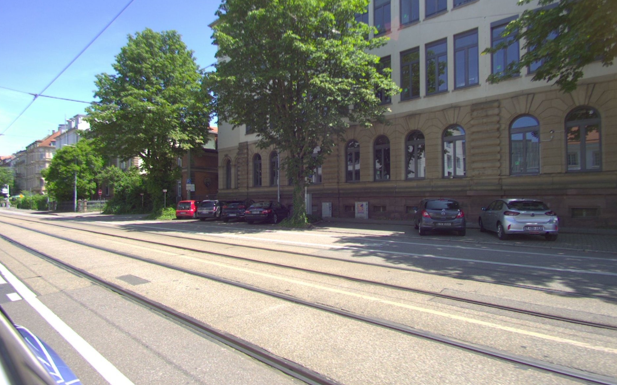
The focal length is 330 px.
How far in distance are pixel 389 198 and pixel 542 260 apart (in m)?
11.9

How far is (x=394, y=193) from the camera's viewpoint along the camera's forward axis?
20.2m

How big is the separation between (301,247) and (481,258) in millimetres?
5287

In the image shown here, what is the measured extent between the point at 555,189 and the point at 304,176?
11.9 meters

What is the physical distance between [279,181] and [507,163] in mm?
16120

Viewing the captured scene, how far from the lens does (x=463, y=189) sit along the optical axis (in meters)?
17.7

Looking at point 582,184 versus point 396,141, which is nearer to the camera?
point 582,184

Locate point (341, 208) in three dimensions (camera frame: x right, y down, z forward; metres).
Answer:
(2.27, 1.10, 22.72)

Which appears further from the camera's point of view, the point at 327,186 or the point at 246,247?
the point at 327,186

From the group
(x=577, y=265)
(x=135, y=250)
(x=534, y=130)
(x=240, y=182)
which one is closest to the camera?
(x=577, y=265)

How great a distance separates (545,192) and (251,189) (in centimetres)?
2149

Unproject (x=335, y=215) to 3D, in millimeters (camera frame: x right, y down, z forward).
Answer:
(1871, 1572, 22868)

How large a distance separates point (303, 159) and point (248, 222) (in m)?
4.98

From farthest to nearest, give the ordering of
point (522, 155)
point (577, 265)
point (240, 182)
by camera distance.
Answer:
point (240, 182), point (522, 155), point (577, 265)

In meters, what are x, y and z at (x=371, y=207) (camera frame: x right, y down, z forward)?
(4.11, 0.97, 21.17)

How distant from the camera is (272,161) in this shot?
93.8 ft

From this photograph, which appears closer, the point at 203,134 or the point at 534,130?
the point at 534,130

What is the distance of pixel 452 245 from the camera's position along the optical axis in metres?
11.7

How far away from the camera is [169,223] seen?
2565 cm

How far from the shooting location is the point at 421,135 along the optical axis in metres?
19.3

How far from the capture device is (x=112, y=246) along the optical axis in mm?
11434

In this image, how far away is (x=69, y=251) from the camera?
33.9ft

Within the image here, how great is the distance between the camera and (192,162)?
1494 inches
